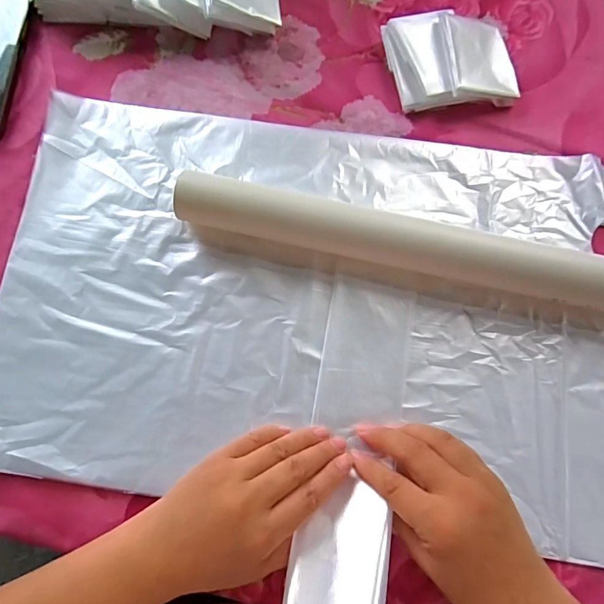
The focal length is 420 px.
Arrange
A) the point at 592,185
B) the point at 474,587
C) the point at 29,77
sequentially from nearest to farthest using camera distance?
1. the point at 474,587
2. the point at 592,185
3. the point at 29,77

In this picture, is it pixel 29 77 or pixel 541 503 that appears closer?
pixel 541 503

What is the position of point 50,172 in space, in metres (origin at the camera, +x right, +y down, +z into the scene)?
(-0.208, -0.108, 0.346)

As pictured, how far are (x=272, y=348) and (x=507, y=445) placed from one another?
0.18 m

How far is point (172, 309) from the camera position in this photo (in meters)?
0.32

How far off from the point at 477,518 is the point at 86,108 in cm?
42.3

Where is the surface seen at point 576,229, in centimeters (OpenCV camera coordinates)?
(21.9, -5.8, 33.5)

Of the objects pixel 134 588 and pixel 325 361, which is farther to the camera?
pixel 325 361

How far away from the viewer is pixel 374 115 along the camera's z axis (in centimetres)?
36.7

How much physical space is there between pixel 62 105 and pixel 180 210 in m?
0.15

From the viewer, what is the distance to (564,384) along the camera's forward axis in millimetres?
307

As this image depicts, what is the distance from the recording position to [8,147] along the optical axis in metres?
0.36

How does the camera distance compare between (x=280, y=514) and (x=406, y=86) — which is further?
(x=406, y=86)

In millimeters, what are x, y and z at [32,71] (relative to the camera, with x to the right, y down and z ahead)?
(-243, -208, 377)

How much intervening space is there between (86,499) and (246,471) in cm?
13.0

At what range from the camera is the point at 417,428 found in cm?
27.1

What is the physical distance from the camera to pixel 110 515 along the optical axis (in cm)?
29.0

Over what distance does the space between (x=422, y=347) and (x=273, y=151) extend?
0.20 metres

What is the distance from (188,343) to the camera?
1.040ft

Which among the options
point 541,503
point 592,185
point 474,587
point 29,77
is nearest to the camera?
point 474,587

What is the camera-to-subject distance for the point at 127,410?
12.05 inches

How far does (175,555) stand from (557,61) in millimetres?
496

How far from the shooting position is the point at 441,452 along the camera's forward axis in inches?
10.15
